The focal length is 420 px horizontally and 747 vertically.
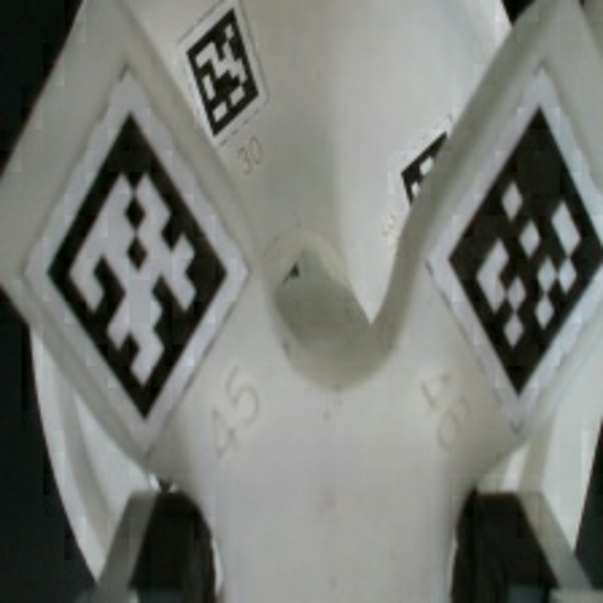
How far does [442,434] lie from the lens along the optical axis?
61 mm

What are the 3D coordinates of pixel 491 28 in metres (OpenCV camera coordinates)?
(0.071, -0.058, 0.164)

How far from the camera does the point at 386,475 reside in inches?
2.45

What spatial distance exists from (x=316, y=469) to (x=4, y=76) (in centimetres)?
16.4

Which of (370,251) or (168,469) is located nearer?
(168,469)

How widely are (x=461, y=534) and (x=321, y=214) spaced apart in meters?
0.085

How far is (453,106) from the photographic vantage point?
0.573 feet

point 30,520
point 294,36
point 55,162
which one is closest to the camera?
point 55,162

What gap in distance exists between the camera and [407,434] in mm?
61

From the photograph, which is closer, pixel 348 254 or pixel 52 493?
pixel 348 254

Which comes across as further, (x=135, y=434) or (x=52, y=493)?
(x=52, y=493)

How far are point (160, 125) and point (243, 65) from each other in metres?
0.093

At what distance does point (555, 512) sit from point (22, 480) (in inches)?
8.82

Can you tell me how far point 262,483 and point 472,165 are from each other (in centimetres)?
3.7

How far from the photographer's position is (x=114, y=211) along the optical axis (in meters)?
0.051

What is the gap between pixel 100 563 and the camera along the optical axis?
0.177 metres

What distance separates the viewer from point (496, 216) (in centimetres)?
5.4

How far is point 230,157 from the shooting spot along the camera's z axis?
0.443 ft

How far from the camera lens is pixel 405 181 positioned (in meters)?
0.164

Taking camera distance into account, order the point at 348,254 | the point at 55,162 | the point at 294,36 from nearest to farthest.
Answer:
the point at 55,162
the point at 348,254
the point at 294,36

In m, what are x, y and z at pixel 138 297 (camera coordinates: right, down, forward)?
(-0.021, 0.000, 0.054)

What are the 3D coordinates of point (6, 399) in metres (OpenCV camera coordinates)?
(-0.124, 0.024, 0.177)

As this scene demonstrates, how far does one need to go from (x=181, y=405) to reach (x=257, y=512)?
0.047 ft
